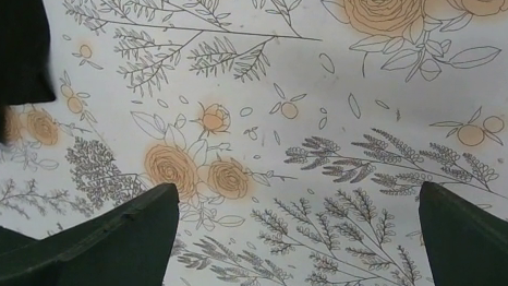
For the black fabric near column 0, row 20, what's the left/right correction for the gripper? Measure in centimeters. Digits only. Count right as positive.
Answer:
-17.3
What's the distance to the black fabric near column 0, row 20 from the camera position? Measure in centimeters. Digits only.
Answer:
24.4
